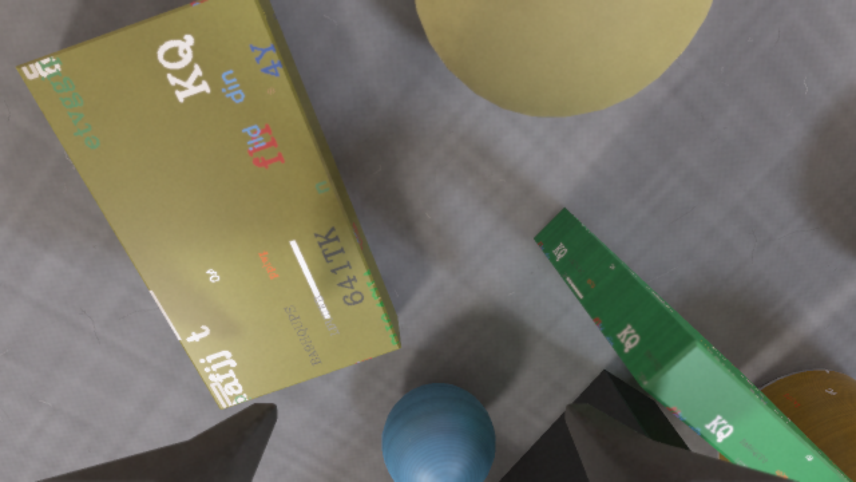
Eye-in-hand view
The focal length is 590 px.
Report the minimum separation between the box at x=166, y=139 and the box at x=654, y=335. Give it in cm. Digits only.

5.3

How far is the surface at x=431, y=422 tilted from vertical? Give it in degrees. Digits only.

29

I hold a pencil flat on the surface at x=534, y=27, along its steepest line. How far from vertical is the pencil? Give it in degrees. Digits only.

55

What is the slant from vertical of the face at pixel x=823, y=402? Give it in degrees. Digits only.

0

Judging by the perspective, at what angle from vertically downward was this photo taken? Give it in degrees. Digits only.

23

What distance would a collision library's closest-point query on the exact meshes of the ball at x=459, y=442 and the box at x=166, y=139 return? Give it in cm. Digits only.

2.2

